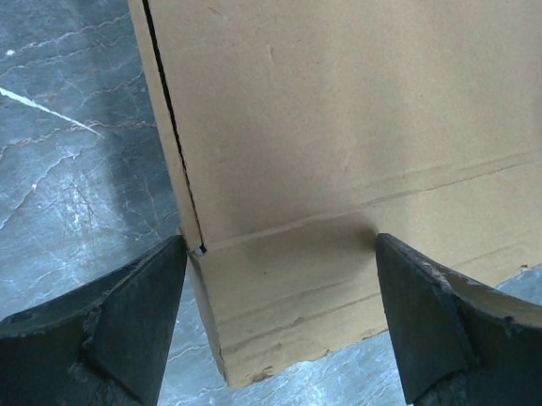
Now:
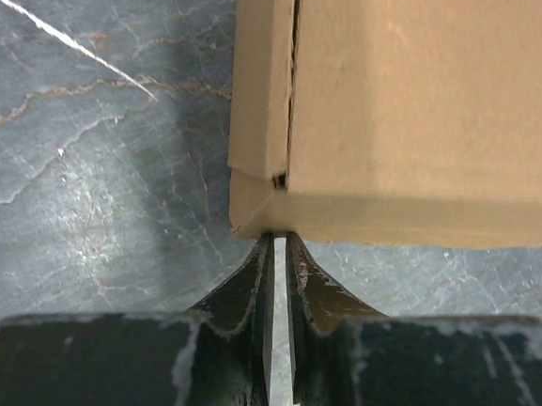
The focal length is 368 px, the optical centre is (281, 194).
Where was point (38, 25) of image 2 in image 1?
[3, 94]
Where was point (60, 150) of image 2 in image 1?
[34, 185]
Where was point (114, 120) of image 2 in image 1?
[72, 157]
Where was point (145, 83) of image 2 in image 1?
[92, 125]
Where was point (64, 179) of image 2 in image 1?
[40, 207]
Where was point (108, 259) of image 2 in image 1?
[83, 263]
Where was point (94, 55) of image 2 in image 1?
[49, 110]
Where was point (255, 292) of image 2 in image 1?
on the gripper
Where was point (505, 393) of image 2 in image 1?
on the gripper
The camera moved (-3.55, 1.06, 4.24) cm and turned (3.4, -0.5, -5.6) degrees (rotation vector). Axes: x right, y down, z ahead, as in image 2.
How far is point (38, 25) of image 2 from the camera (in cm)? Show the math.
In image 1: (3, 94)
Lens distortion: small
With the camera's turn undone = (3, 94) rotated by (-3.4, 0.5, 5.6) degrees = (22, 92)
Shift in y = 92 - 25 = 67 px
Pixels from centre = 92 - 194 = -102 px
Depth = (focal length × move down - pixels from centre × move ahead) / shift = (368 × 1.06 - (-102) × 4.24) / 67 = (390.08 - (-432.48)) / 67 = 822.56 / 67 = 12.3 cm
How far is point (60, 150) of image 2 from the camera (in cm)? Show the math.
In image 1: (34, 185)
Lens distortion: small
With the camera's turn undone = (34, 185) rotated by (-3.4, 0.5, 5.6) degrees = (40, 183)
Shift in y = 183 - 150 = 33 px
Pixels from centre = 183 - 194 = -11 px
Depth = (focal length × move down - pixels from centre × move ahead) / shift = (368 × 1.06 - (-11) × 4.24) / 33 = (390.08 - (-46.64)) / 33 = 436.72 / 33 = 13.2 cm
